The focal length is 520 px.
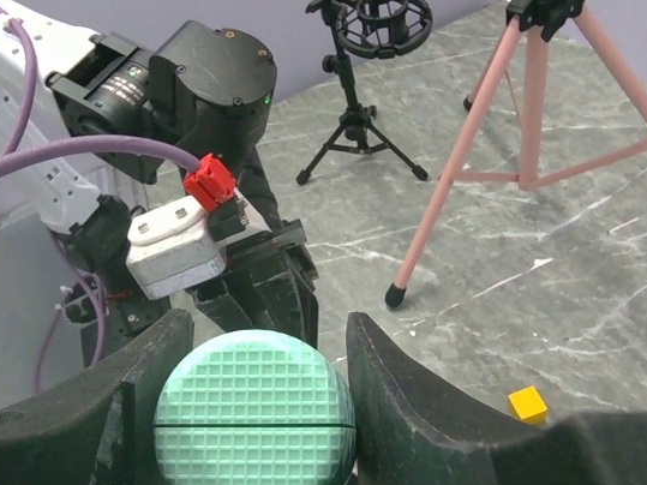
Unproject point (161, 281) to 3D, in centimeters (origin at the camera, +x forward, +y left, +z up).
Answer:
(24.4, 7.7, -1.9)

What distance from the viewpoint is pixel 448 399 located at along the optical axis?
3.31 inches

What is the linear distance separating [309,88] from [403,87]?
18.9cm

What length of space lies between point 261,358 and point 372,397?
0.024 m

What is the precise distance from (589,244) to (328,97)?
1.567ft

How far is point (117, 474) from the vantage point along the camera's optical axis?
0.078 metres

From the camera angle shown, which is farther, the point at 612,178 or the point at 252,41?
the point at 612,178

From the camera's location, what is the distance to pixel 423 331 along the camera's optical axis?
56.7 centimetres

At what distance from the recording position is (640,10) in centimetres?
70.7

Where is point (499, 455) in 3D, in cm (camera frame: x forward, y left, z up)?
(4.4, -1.5, -1.8)

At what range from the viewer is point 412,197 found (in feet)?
2.281

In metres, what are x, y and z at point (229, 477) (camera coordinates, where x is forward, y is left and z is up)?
(0.097, 0.018, -0.045)

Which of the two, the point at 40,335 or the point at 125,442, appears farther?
the point at 40,335

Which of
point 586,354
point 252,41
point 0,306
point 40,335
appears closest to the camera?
point 252,41

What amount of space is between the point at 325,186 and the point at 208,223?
1.690 ft

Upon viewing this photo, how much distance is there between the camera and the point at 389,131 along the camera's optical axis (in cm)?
79.2

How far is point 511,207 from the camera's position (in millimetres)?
647

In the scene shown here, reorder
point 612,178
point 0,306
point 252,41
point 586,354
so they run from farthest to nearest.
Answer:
point 0,306
point 612,178
point 586,354
point 252,41

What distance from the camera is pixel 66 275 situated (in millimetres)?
757

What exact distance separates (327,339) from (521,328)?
205mm

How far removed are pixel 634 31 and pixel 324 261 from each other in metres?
0.519

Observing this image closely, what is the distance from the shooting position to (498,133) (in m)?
0.734

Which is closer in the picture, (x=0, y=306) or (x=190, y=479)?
(x=190, y=479)
